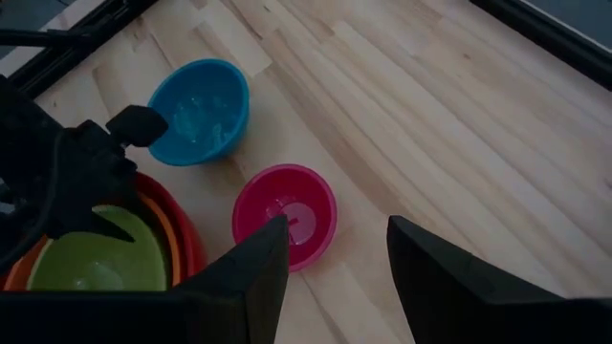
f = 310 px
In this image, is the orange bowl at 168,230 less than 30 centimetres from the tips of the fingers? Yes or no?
yes

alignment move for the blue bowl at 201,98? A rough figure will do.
left 16 centimetres, up 0 centimetres

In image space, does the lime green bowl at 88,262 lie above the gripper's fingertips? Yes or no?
no

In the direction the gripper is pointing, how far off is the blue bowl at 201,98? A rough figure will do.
approx. 36 centimetres

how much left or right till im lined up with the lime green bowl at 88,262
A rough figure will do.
left 26 centimetres

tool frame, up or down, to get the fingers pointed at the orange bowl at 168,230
down

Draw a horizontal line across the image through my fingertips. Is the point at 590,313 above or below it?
below

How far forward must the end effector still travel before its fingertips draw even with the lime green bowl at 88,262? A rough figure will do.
approx. 20 centimetres

